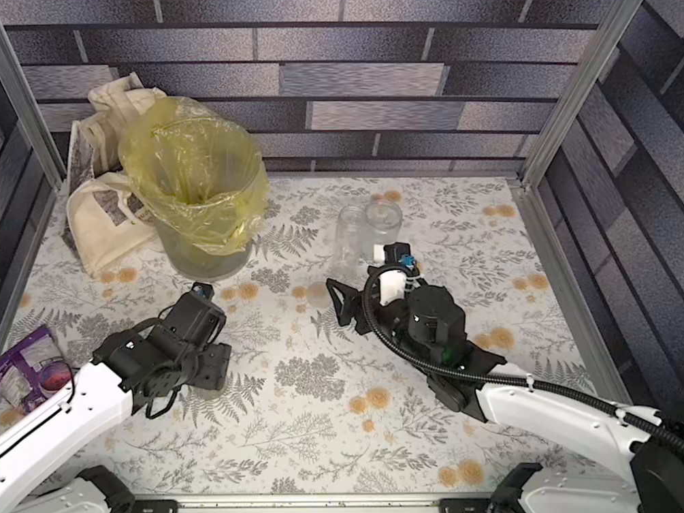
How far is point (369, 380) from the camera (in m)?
0.91
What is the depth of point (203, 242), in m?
0.91
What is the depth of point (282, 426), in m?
0.85
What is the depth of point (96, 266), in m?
1.05
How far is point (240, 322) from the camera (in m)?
0.98
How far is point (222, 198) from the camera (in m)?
0.83
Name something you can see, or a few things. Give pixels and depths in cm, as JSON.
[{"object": "grey mesh trash bin", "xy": [187, 259], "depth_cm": 103.1}]
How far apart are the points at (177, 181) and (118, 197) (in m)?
0.13
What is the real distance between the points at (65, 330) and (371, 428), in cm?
60.6
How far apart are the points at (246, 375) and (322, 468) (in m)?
0.20
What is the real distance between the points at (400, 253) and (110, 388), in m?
0.42
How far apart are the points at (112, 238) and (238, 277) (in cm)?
27.5
